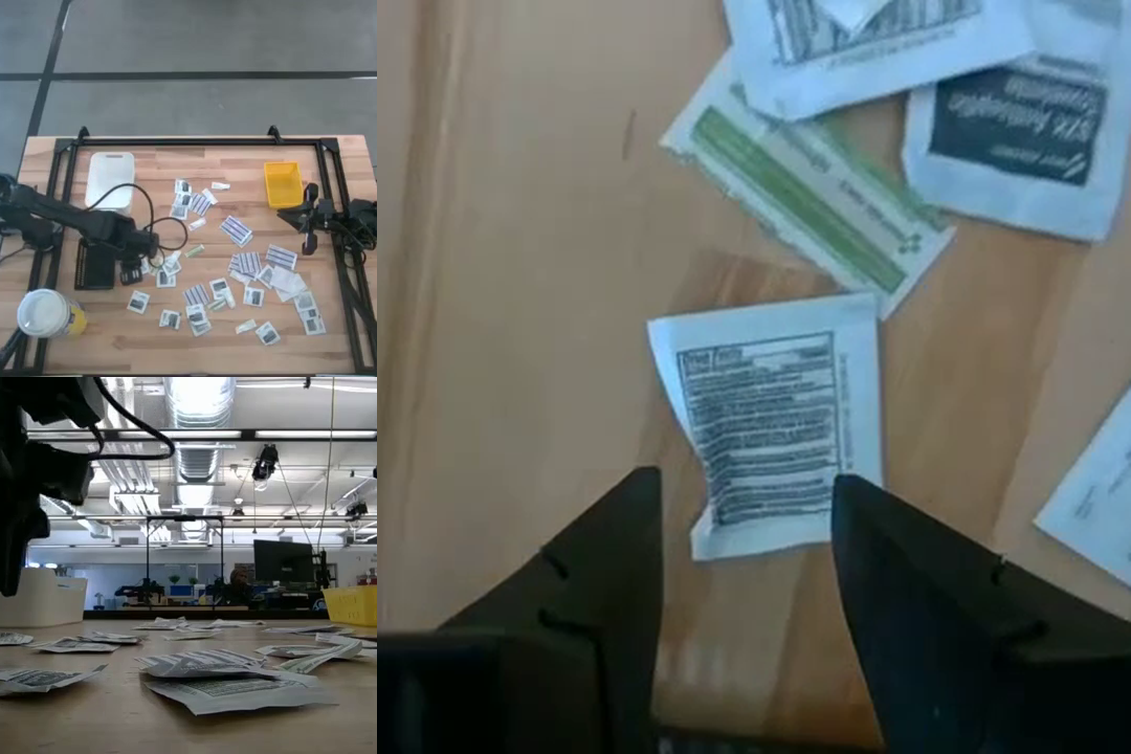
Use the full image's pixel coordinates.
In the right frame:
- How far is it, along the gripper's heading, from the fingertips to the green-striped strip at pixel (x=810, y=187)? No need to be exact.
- 5cm
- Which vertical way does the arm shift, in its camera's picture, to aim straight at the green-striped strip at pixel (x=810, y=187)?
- Up
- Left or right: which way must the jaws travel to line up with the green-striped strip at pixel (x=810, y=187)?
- Right
